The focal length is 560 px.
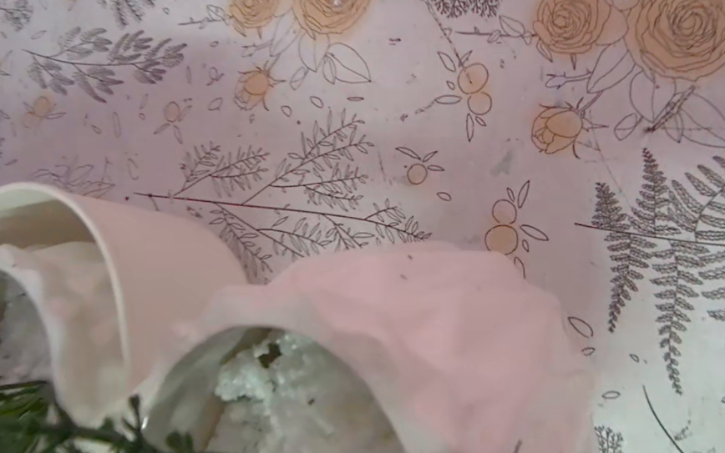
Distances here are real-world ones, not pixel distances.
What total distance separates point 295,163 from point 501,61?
9.9 centimetres

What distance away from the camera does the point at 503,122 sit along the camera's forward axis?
21.1 cm

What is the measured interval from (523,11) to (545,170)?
0.060 meters

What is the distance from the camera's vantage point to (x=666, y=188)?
0.182m

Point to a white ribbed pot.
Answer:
(446, 334)

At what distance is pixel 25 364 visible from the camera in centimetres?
24.0

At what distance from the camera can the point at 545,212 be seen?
0.661 ft

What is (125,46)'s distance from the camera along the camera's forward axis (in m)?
0.308

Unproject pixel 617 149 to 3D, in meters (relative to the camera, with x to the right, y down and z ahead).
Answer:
(0.093, -0.026, 0.190)

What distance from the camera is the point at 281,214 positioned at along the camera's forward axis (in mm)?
256

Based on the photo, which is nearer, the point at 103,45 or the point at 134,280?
the point at 134,280

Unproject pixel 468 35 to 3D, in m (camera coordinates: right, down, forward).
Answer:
(0.044, -0.072, 0.220)

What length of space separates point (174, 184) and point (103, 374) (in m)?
0.111

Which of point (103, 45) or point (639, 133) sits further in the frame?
point (103, 45)

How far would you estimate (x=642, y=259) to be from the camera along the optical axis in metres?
0.185

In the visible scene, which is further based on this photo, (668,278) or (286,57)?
(286,57)

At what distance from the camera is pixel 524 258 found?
0.670 feet

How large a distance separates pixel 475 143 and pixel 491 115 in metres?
0.012
